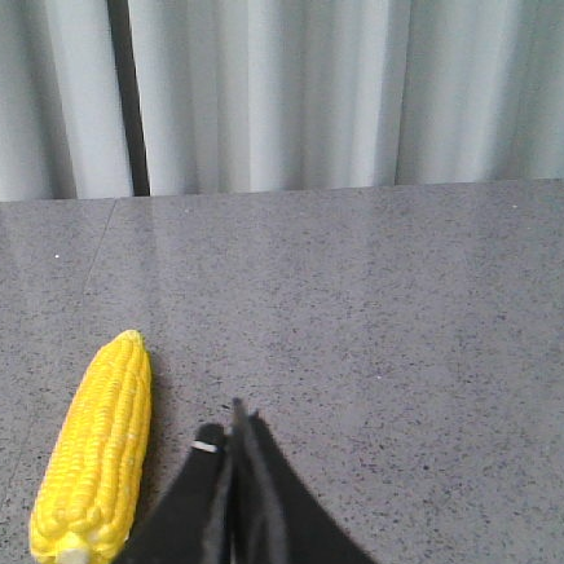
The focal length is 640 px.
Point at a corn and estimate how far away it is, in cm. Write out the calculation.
Pixel: (88, 494)
Edges: (58, 439), (141, 467)
Size in the image = √((141 − 58)² + (467 − 439)²) = 88 px
Actual size ≈ 4.4 cm
Distance = focal length × actual size ÷ size in the image = 640 × 4.4 ÷ 88 = 32.0 cm
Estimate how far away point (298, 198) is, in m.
0.689
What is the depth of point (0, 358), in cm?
46.4
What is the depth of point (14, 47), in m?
0.661
